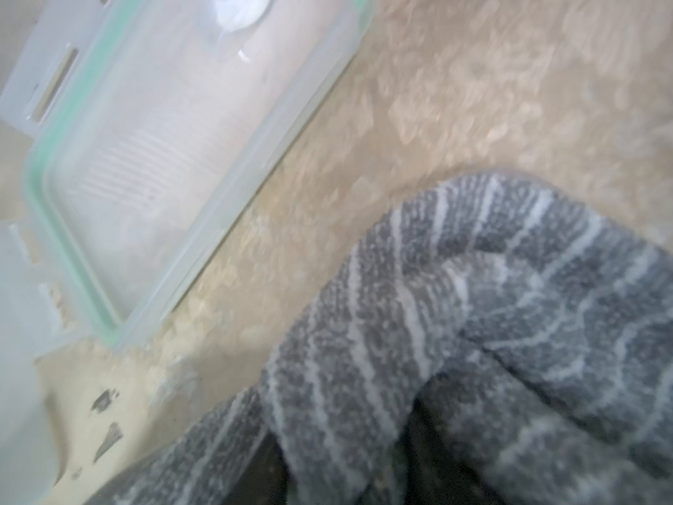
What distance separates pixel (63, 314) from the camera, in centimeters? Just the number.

15.9

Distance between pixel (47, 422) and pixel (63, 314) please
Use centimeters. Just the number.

5.4

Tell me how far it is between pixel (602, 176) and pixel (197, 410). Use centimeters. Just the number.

16.9

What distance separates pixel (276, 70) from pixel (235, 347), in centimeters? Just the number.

10.9

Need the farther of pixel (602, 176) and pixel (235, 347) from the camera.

pixel (235, 347)

